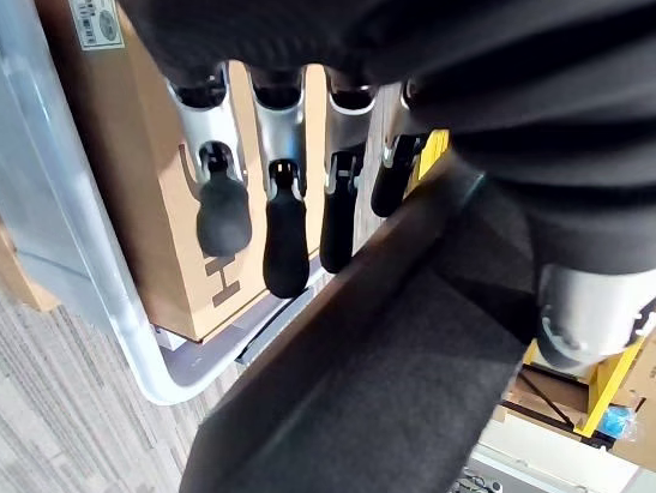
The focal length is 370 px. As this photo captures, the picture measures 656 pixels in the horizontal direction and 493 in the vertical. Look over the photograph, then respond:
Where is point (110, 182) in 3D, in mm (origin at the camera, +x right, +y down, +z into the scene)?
(-175, -51, 296)

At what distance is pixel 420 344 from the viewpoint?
85mm

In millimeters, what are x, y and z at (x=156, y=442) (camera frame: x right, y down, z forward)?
(-478, 545, 989)

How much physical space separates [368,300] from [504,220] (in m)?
0.05

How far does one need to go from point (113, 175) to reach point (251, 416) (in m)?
0.28

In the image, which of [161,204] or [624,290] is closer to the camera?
[624,290]

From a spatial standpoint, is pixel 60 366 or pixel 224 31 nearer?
pixel 224 31

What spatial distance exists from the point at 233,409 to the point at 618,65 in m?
0.09

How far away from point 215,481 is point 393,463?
0.04 meters

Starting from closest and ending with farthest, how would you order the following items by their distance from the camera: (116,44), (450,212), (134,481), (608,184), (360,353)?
(608,184) < (360,353) < (450,212) < (116,44) < (134,481)

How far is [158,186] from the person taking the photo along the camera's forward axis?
0.28 m

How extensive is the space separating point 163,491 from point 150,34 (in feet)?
4.42

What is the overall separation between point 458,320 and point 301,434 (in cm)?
4.5

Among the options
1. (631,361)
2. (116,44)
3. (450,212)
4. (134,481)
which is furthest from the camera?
(631,361)

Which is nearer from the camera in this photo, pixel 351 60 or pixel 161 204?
pixel 351 60

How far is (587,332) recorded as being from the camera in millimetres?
78

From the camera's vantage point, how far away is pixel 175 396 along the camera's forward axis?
1.261 feet

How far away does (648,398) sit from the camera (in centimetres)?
150.8

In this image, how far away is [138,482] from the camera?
96.7 centimetres

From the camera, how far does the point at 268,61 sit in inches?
2.68

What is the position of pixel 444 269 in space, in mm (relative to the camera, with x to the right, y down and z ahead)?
(30, 6, 95)

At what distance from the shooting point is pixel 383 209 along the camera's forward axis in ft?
0.50

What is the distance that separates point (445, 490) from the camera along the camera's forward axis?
7.3 cm
